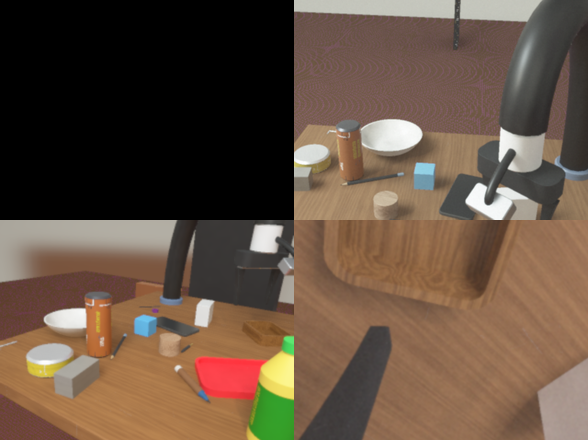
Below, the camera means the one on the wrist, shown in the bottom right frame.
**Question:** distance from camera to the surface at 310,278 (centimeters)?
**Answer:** Approximately 22.8 centimeters

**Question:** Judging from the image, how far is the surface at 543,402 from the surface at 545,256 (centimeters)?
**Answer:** Approximately 11.4 centimeters

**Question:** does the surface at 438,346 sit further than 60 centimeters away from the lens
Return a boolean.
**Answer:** False

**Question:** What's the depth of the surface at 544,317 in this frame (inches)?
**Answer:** Approximately 9.1 inches

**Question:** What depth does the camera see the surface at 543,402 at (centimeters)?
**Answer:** Approximately 26.3 centimeters

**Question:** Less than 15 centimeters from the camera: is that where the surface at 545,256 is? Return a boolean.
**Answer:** False

